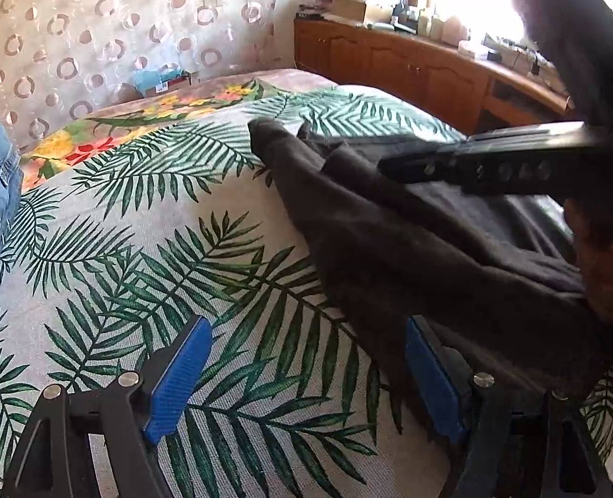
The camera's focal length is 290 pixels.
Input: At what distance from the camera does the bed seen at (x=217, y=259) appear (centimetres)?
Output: In camera coordinates, the bed seen at (x=217, y=259) has a depth of 16.4 cm.
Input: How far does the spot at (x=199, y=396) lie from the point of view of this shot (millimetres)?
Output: The spot at (x=199, y=396) has a depth from the camera of 113 mm.
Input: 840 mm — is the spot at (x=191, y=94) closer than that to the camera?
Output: nope
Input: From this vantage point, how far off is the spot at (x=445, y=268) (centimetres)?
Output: The range from the camera to the spot at (x=445, y=268) is 12.9 cm.
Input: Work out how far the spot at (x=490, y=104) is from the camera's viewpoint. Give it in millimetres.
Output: The range from the camera to the spot at (x=490, y=104) is 935 mm.
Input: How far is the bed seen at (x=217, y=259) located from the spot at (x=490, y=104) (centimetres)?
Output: The direct distance between the bed seen at (x=217, y=259) and the spot at (x=490, y=104) works out to 126.7 cm.
